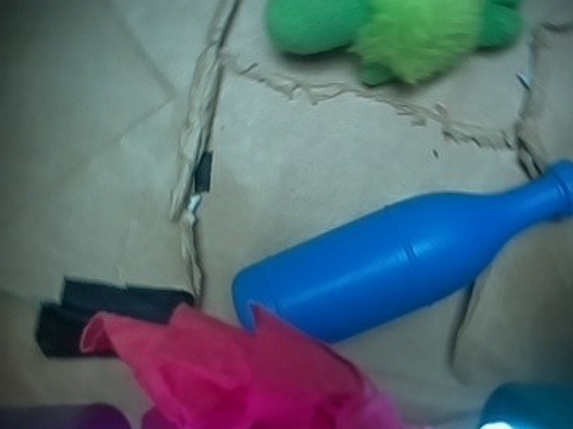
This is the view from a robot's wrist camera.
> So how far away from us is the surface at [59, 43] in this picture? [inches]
6.9 in.
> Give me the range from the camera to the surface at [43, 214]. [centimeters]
18.0 cm.
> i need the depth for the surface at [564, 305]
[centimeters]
17.5 cm.
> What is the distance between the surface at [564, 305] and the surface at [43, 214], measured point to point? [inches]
7.1 in.
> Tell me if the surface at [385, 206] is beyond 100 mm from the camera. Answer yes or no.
Yes.
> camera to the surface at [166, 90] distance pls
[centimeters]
17.4 cm.
